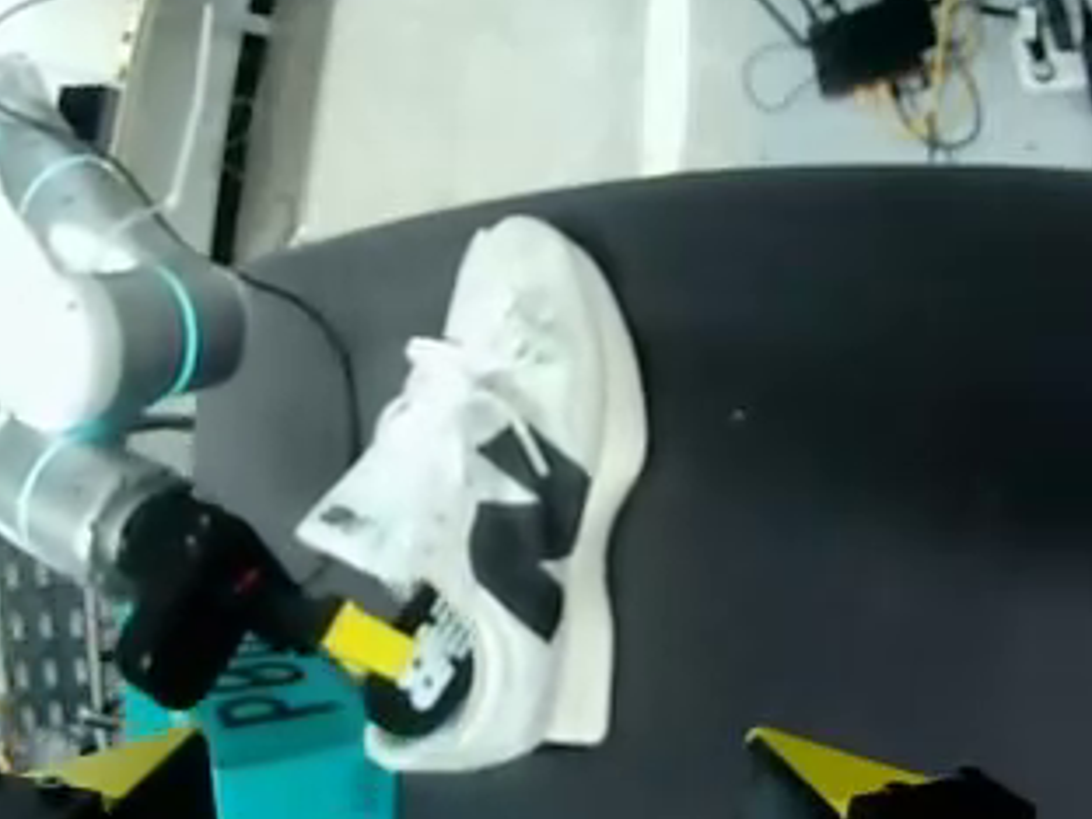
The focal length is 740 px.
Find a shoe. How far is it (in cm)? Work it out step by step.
Location: (481, 502)
Edges: (433, 768), (510, 217)
Span in the image = √((510 - 433)² + (768 - 217)²) = 556 px
Real span ≈ 28.2 cm
Depth = focal length × real span / span in the image = 740 × 28.2 / 556 = 37.5 cm
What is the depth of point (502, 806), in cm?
46.0
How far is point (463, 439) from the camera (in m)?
0.344
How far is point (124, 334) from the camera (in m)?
0.425
